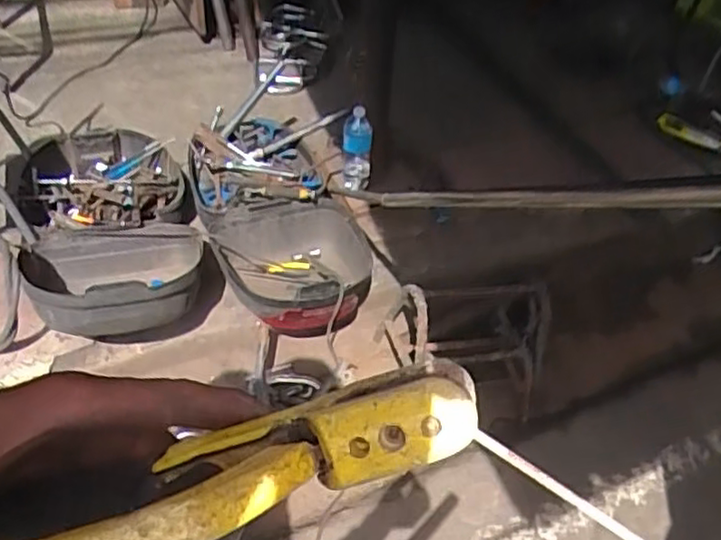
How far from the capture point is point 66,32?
2.094 m

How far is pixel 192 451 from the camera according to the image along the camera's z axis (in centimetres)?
26.7

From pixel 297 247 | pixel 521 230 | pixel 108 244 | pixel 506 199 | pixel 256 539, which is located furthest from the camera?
pixel 521 230

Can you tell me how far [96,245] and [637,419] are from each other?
1340 mm

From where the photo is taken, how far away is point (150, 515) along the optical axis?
0.203 metres

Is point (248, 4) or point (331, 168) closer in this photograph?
point (331, 168)

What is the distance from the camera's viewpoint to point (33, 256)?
1.501m

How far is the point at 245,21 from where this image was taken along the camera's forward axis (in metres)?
2.344

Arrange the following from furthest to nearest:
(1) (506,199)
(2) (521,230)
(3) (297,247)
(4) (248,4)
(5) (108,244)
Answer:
(4) (248,4) > (2) (521,230) > (3) (297,247) > (5) (108,244) > (1) (506,199)

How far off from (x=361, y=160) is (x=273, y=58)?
57.5 centimetres

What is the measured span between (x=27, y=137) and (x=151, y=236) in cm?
50.6

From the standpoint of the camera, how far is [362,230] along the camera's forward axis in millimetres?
1801

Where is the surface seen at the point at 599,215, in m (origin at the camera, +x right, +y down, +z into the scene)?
(0.720, -0.165, 1.977)

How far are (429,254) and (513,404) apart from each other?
1.581 ft

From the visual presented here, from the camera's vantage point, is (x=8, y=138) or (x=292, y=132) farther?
(x=292, y=132)

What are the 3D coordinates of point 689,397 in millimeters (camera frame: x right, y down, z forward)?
(812, 314, 1610)

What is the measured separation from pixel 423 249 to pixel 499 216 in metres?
0.235

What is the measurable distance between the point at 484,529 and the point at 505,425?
0.943 ft

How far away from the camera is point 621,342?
73.87 inches

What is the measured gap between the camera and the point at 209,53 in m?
2.093

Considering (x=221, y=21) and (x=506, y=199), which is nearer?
(x=506, y=199)

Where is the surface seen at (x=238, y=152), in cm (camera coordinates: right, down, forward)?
(-32.8, -31.8, 181.7)

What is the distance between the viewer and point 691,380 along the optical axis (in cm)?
164.4
